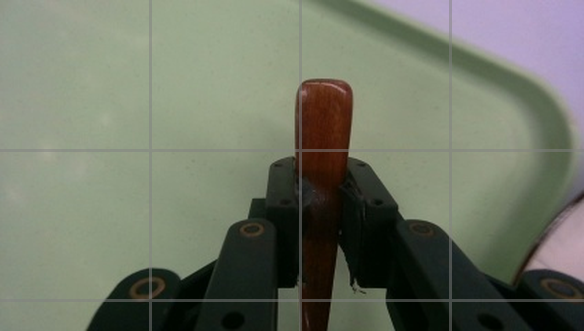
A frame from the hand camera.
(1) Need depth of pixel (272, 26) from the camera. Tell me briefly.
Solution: Roughly 5.9in.
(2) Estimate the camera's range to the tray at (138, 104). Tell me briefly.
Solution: About 6.4in from the camera.
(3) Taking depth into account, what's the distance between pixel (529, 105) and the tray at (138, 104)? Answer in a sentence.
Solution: My estimate is 7.3in.
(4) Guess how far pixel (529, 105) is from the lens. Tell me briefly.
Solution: Depth: 4.8in.
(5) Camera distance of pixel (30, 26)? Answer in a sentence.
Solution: The depth is 7.1in.
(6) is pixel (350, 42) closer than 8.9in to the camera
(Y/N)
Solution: Y
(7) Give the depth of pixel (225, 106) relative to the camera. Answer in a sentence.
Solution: That's 6.0in.
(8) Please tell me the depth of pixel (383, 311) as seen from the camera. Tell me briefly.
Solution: 5.2in, roughly.
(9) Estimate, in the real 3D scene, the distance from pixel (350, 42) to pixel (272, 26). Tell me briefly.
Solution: 1.6in
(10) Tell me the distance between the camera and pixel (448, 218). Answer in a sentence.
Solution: That's 5.1in.
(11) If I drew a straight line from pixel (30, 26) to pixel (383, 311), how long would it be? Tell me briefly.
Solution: Roughly 10.0in.
